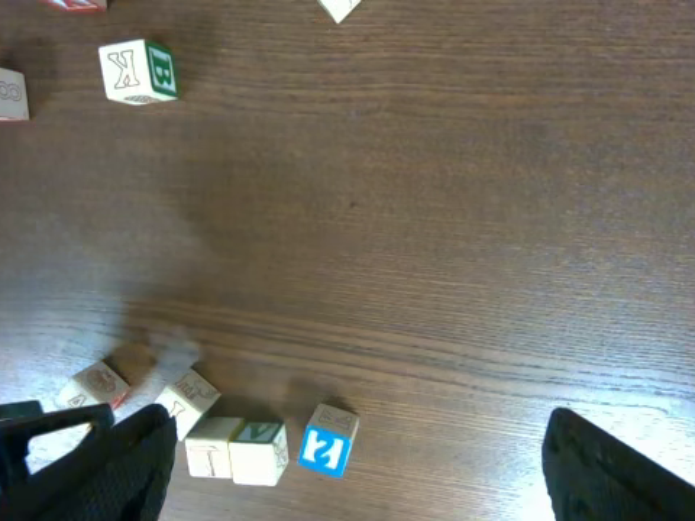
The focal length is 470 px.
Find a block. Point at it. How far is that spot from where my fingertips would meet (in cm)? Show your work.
Where the fingertips would meet: pixel (355, 431), depth ≈ 9.5 cm
Block: pixel (136, 62), depth ≈ 27.4 cm
Forward = object depth - fingertip depth = 27.4 - 9.5 = 17.9 cm
Right of the fingertips ≈ -12.9 cm
Down from the fingertips ≈ -15.0 cm
Distance = √(forward² + right² + down²) = √(17.9² + (-12.9)² + (-15.0)²) = 26.7 cm
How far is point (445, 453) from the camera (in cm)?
31.4
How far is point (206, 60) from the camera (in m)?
0.30
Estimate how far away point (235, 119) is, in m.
0.30
